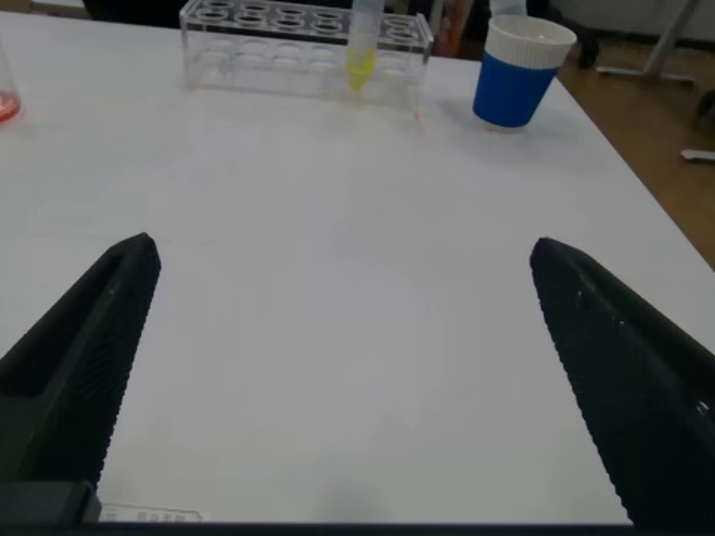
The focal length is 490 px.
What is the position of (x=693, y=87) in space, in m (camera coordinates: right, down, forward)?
(1.825, -0.990, 2.831)

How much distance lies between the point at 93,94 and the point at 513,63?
39.9 cm

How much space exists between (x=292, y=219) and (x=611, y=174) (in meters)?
0.308

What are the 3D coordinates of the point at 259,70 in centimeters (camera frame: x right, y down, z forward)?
(-10.1, -20.3, 49.0)

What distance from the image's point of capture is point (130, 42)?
1.806 ft

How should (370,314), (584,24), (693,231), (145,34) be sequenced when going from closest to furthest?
(370,314)
(145,34)
(693,231)
(584,24)

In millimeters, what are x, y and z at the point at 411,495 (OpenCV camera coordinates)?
(24, 104, 223)

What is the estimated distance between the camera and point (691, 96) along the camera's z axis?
273.3 centimetres

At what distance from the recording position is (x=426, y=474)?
0.759 ft

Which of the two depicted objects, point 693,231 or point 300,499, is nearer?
point 300,499

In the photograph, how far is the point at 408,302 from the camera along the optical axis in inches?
12.23

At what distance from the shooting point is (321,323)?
0.287 m

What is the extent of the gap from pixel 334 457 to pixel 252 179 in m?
0.236

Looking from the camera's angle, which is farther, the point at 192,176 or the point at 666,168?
the point at 666,168

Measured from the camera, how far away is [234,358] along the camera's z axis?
0.260 m

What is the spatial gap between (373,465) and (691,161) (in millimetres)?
2443

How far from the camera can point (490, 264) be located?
1.154 feet

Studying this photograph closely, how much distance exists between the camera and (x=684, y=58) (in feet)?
10.498

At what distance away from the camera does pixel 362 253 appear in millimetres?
339

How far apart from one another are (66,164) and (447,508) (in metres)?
0.361

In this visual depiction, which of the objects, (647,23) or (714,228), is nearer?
(714,228)

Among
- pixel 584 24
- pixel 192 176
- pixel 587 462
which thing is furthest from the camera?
pixel 584 24

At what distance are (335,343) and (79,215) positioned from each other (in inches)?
8.05
